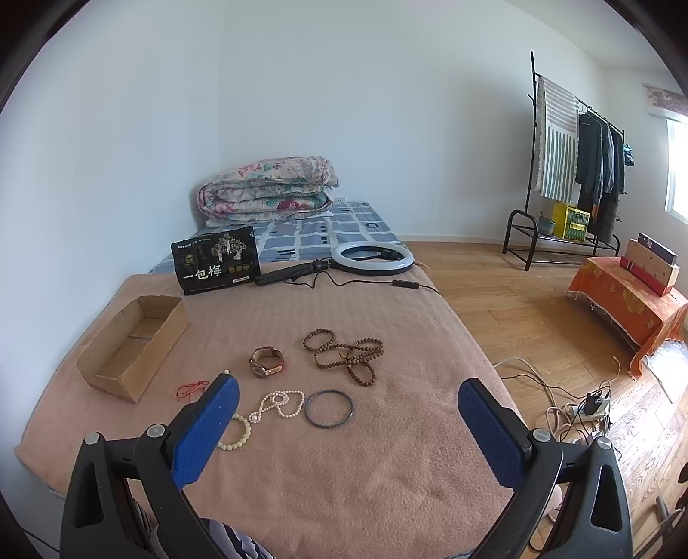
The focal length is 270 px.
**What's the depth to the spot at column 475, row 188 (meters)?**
1.776

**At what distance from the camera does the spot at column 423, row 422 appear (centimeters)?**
33.5

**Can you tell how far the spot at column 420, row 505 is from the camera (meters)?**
0.230

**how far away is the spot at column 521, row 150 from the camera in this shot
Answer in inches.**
62.3

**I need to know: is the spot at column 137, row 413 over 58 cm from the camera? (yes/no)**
no

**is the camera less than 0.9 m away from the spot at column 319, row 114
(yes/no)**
no

